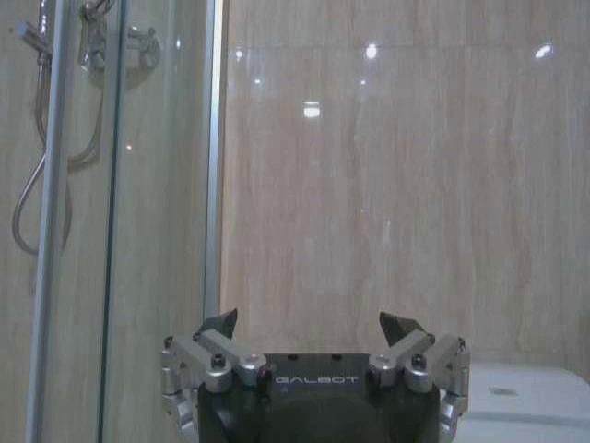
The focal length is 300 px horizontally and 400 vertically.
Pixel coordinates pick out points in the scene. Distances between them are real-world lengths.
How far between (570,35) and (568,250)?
1.377 ft

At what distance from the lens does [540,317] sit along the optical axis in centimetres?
66.8

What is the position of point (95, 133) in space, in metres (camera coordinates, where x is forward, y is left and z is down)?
(0.391, 0.267, -0.097)

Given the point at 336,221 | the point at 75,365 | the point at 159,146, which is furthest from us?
the point at 336,221

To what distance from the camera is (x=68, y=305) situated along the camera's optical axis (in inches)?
13.91

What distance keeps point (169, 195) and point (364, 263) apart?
453 millimetres

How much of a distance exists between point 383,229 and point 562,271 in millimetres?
410

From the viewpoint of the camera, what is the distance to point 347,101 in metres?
0.787

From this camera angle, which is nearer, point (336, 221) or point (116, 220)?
point (116, 220)

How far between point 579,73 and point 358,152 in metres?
0.571

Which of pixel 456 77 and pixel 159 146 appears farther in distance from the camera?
pixel 456 77

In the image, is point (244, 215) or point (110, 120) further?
point (244, 215)

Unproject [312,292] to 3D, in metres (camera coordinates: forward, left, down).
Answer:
(0.725, -0.037, 0.113)

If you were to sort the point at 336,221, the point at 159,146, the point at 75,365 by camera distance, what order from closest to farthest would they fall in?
the point at 75,365 < the point at 159,146 < the point at 336,221

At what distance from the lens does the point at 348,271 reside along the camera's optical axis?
72.5 cm

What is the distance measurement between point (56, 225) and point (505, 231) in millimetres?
857

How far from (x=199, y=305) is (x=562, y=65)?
1.010 meters

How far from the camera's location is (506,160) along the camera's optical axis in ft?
2.378

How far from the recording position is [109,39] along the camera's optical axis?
0.421 meters

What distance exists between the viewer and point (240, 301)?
2.409 feet

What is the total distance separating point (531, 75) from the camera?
2.450 ft

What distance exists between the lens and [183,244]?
649mm

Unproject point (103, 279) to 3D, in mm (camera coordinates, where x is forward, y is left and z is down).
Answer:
(392, 256, 48)
